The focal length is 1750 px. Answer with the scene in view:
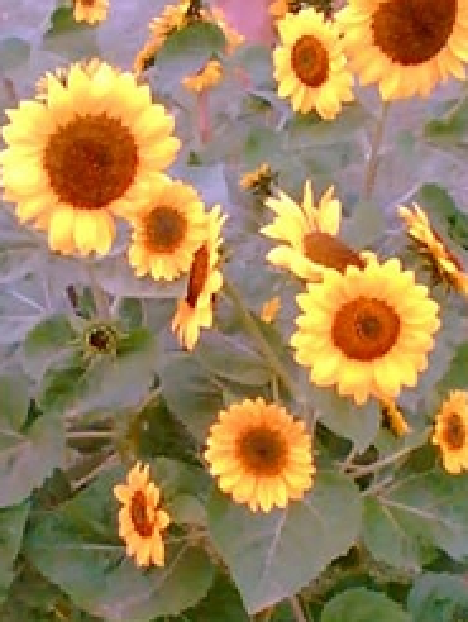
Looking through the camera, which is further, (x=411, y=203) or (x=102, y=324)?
(x=411, y=203)

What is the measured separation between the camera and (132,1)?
552 centimetres

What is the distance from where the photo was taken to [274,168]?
2291mm

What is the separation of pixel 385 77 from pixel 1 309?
546 millimetres

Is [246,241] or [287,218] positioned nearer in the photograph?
[287,218]

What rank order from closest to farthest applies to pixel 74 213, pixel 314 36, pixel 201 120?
1. pixel 74 213
2. pixel 314 36
3. pixel 201 120

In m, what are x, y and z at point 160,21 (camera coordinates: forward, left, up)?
(2.37, 0.10, 0.39)

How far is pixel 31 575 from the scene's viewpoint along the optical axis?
2.11m

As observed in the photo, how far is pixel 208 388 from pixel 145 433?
169 mm

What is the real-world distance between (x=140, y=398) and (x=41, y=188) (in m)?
0.35

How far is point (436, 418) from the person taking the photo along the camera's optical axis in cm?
199

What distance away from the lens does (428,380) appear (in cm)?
185

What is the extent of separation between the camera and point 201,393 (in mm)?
2004

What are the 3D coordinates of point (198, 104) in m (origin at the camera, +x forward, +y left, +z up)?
(2.51, 0.05, 0.29)

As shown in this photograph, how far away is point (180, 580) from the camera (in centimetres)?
201

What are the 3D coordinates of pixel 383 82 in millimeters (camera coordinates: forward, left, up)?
(1998, -169, 260)

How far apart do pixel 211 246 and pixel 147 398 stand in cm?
40

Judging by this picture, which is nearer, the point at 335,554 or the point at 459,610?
the point at 335,554

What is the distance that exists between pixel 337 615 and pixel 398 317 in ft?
1.58

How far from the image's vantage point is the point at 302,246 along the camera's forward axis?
176 centimetres

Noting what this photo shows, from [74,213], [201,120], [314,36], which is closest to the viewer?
[74,213]

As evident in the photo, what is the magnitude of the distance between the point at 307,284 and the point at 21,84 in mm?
2566

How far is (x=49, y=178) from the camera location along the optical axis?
1733 mm
